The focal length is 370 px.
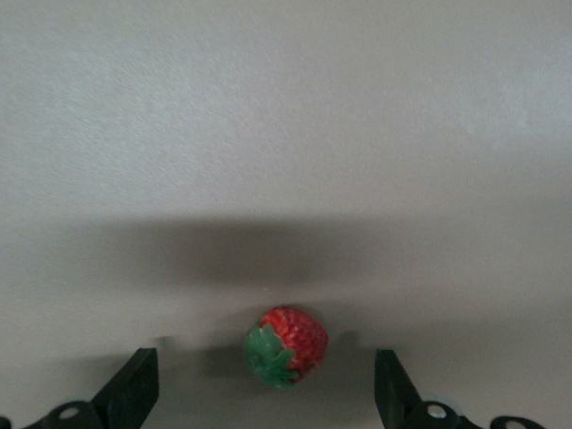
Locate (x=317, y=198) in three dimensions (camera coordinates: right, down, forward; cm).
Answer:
(1.4, -0.7, 16.7)

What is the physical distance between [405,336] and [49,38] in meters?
0.201

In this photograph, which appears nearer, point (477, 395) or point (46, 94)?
point (46, 94)

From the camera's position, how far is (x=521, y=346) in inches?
7.63

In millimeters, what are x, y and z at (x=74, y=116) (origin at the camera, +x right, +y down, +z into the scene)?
(-83, -39, 145)

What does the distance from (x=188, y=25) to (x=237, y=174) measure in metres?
0.064

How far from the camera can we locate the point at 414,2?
168 millimetres

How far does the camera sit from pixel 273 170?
16.2 cm

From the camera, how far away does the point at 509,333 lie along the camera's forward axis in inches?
7.55

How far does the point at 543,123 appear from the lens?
186 millimetres

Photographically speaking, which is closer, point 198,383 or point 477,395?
point 198,383

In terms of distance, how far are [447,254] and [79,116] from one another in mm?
176

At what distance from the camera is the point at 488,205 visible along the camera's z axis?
0.602ft

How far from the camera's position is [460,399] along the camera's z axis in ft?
0.621

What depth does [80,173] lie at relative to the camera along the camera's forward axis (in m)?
0.147

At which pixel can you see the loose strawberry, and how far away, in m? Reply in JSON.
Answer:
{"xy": [287, 345], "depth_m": 0.147}

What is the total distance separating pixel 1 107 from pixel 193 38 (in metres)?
0.078

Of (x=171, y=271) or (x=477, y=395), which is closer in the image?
(x=171, y=271)
